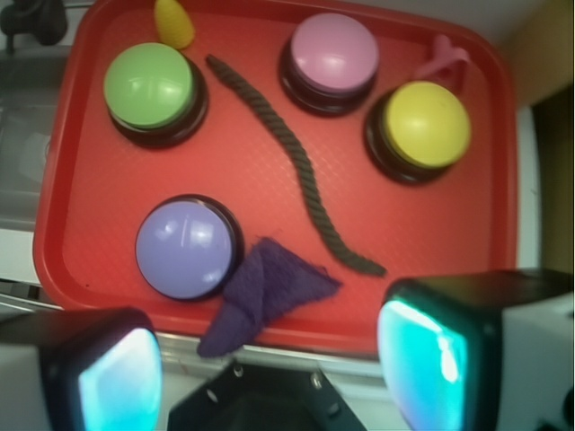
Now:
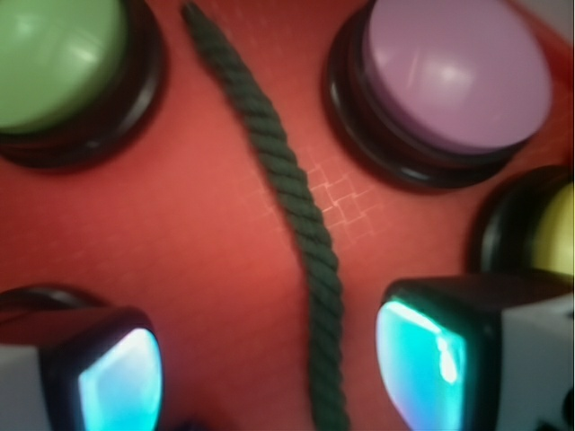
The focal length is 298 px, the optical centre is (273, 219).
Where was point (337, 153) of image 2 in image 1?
[295, 109]
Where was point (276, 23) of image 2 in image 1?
[251, 55]
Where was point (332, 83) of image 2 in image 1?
[284, 78]
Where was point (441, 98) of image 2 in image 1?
[330, 72]
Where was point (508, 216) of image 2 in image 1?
[378, 116]
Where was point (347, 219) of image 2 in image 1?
[307, 137]
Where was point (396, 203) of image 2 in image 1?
[328, 125]
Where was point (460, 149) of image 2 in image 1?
[345, 91]
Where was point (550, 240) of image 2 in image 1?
[393, 117]
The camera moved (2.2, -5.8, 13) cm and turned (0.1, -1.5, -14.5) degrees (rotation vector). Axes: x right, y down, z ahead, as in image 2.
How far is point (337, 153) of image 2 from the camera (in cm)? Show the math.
Match in image 1: (295, 109)
Lens distortion: small
Without the rotation = (295, 109) rotated by (-0.1, 1.5, 14.5) degrees = (330, 119)
Disparity in y = 119 - 153 = -34 px
Pixels from centre = 119 - 219 = -100 px
Depth = (focal length * move down - pixels from centre * move ahead) / disparity = (298 * (-5.8) - (-100) * 13) / (-34) = (-1728.4 - (-1300)) / (-34) = -428.4 / (-34) = 12.6 cm
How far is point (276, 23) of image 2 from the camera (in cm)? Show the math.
Match in image 1: (251, 55)
Lens distortion: too large to triangulate
Estimated depth: about 12.4 cm
